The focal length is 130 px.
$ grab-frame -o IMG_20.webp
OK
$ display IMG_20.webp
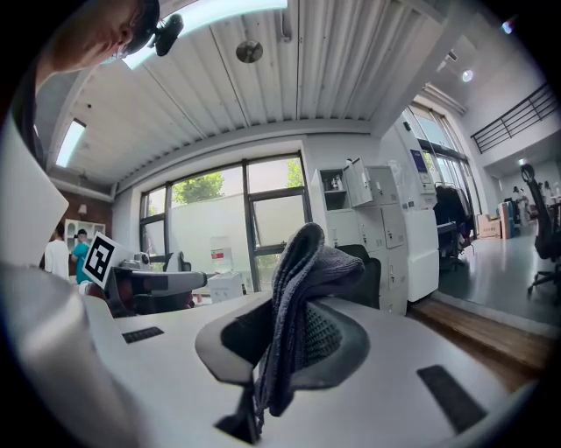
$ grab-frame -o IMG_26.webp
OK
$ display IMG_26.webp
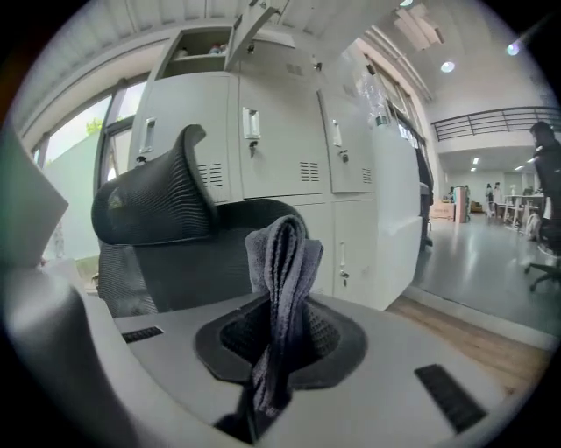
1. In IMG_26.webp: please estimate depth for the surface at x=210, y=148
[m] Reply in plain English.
0.30 meters from the camera.
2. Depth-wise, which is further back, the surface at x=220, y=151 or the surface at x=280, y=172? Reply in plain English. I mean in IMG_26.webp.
The surface at x=280, y=172.
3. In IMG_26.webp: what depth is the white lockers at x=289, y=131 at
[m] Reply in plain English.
I'd say 0.37 meters.
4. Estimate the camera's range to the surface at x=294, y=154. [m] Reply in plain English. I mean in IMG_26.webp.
Around 0.38 meters.
